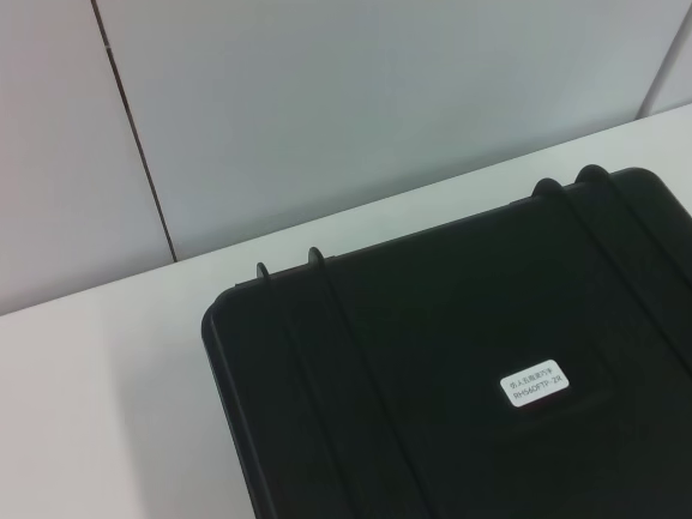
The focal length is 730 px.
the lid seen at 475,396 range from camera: 32.7 cm
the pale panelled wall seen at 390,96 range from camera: 48.7 cm
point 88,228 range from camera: 47.3 cm
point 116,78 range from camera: 39.6 cm
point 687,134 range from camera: 59.8 cm
